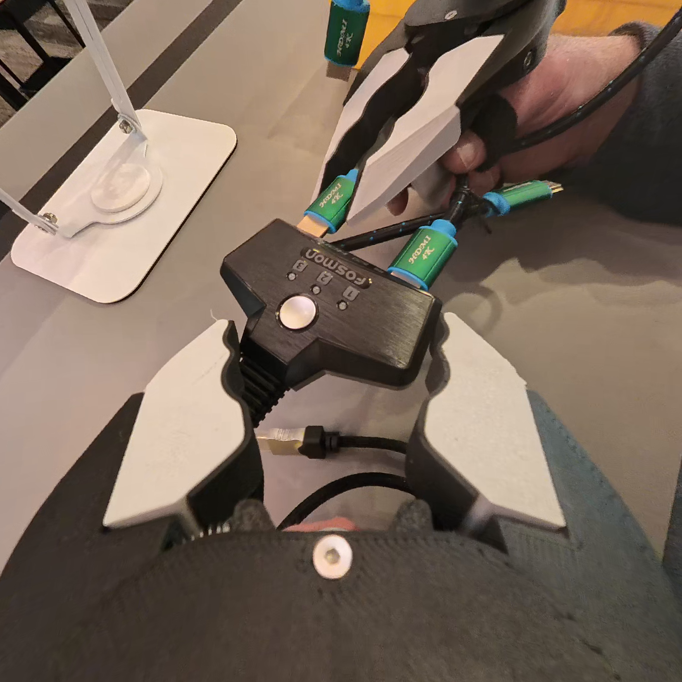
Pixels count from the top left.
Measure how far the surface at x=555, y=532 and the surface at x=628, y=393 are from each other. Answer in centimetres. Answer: distance from the surface at x=555, y=532 to the surface at x=628, y=393 is roughly 20.2 centimeters
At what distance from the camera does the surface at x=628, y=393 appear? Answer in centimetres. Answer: As far as I can tell, the surface at x=628, y=393 is 20.0 centimeters from the camera.
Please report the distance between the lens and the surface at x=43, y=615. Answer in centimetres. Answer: In camera coordinates, the surface at x=43, y=615 has a depth of 4.5 centimeters.
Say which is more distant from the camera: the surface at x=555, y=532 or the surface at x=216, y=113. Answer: Comparing the surface at x=216, y=113 and the surface at x=555, y=532, the more distant object is the surface at x=216, y=113.
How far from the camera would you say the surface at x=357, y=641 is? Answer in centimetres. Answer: The camera is separated from the surface at x=357, y=641 by 4.1 centimeters.
